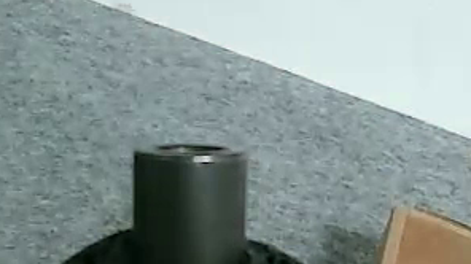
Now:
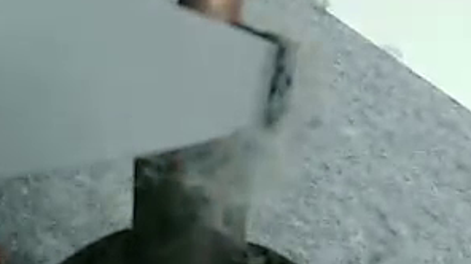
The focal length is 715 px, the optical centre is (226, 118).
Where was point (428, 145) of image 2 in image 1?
[174, 87]
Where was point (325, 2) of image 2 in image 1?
out of view
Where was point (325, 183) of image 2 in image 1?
[70, 154]
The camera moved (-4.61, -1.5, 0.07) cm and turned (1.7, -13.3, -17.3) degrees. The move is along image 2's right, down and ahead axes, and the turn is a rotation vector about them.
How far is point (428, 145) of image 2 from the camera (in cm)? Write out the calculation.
Match in image 1: (174, 87)
Lens distortion: small
With the camera's turn undone = (174, 87) rotated by (-1.7, 13.3, 17.3) degrees = (347, 119)
Parallax in x = 347 − 428 = -81 px
Pixels from centre = 347 − 226 = 121 px
Depth = (focal length × move right − pixels from centre × move ahead) ÷ parallax = (715 × (-4.61) − 121 × 0.07) ÷ (-81) = (-3296.15 − 8.47) ÷ (-81) = -3304.62 ÷ (-81) = 40.8 cm
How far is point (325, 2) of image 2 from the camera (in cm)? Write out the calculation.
Match in image 1: out of view, so can't triangulate
Depth by eye ≈ 49.9 cm
